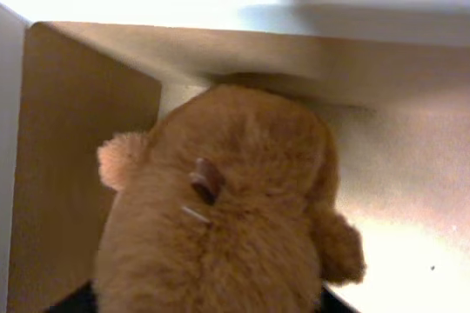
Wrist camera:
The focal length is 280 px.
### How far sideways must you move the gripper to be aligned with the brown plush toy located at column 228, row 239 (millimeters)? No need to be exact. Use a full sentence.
In the left-right direction, the brown plush toy located at column 228, row 239 is displaced from the claw by 5 mm to the right.

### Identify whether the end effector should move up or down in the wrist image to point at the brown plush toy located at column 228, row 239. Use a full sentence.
For the fingers to point right at the brown plush toy located at column 228, row 239, the wrist-cam view says move up.

